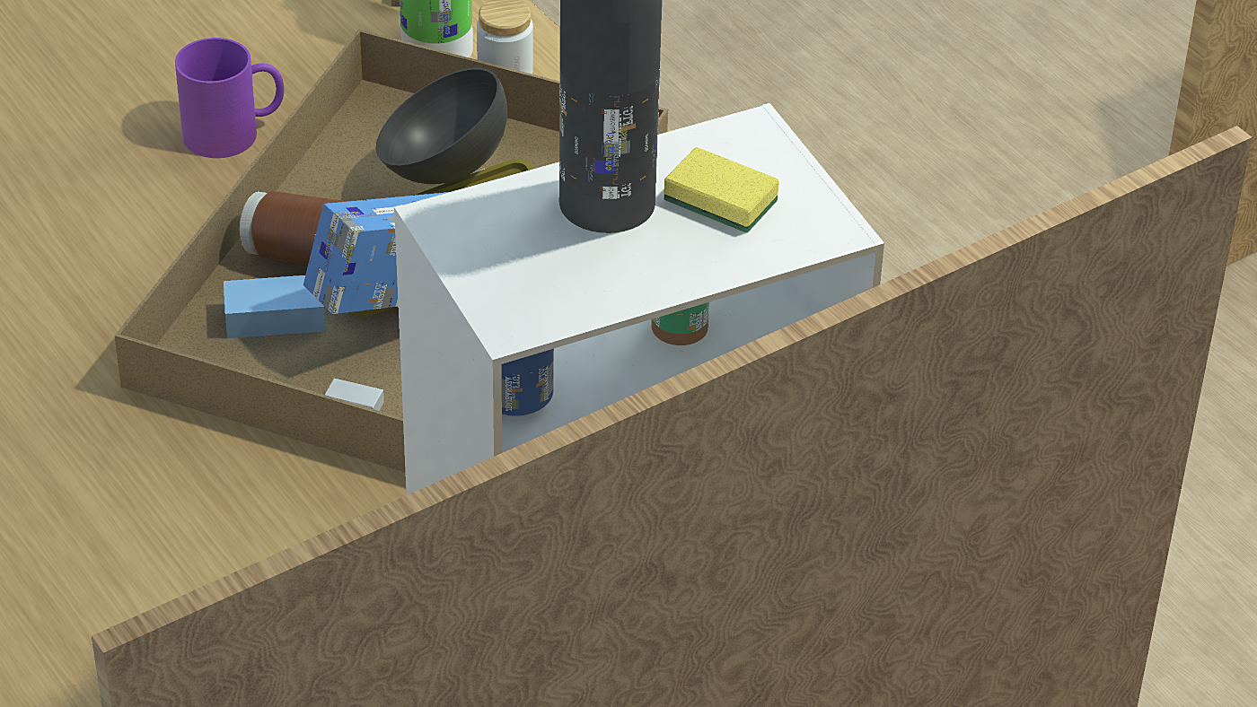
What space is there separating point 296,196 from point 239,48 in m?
0.26

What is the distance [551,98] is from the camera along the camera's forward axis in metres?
3.56

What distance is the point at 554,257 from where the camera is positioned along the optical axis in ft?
8.81

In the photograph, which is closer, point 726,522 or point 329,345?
point 726,522

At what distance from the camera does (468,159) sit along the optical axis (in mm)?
3370

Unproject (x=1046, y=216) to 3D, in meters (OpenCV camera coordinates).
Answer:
(0.363, -0.119, 2.612)

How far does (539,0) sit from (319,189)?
1.59 metres

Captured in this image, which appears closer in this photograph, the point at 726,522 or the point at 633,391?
the point at 726,522

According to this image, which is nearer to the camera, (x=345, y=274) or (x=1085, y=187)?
(x=345, y=274)

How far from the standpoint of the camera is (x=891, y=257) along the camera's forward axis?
455.3cm

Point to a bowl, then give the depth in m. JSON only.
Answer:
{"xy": [445, 127], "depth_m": 3.492}

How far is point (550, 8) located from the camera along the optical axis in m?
5.01

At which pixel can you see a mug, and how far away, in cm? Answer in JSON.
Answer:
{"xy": [220, 97], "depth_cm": 349.0}

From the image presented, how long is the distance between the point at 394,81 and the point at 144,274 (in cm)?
43.6

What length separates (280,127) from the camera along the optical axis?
3.47 m

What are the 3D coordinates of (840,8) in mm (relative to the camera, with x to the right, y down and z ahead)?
(355, -577, 5026)

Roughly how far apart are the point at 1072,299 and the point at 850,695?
455 mm

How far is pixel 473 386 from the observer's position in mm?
2659

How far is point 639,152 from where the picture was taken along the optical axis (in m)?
2.66
